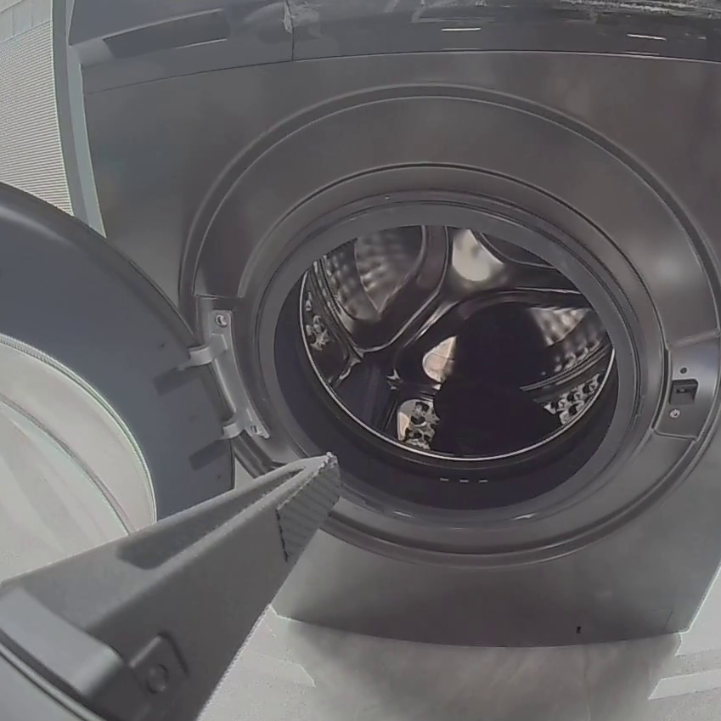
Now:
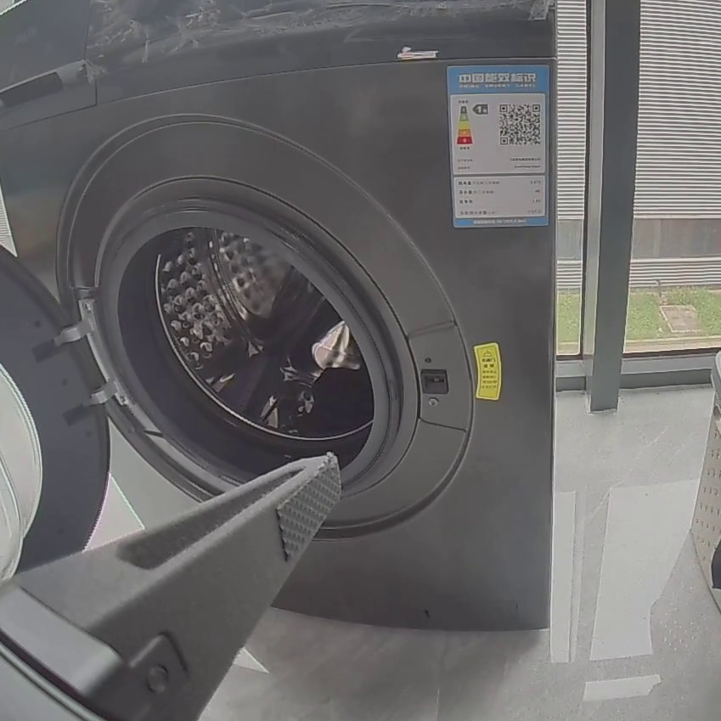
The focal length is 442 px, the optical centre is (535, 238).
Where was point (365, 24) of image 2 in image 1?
[705, 18]
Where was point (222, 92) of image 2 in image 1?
[511, 65]
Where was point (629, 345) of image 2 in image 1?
hidden
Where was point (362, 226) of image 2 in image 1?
[656, 231]
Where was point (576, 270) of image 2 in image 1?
hidden
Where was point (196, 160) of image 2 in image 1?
[448, 143]
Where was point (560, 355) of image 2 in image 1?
hidden
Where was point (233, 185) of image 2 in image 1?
[497, 177]
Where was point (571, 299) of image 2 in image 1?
hidden
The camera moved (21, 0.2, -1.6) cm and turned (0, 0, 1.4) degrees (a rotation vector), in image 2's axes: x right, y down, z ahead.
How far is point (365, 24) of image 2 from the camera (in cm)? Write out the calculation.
Match in image 1: (705, 18)
Lens distortion: too large to triangulate
Depth by eye ≈ 25.8 cm
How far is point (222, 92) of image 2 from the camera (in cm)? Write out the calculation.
Match in image 1: (511, 65)
Lens distortion: too large to triangulate
Depth by eye ≈ 27.2 cm
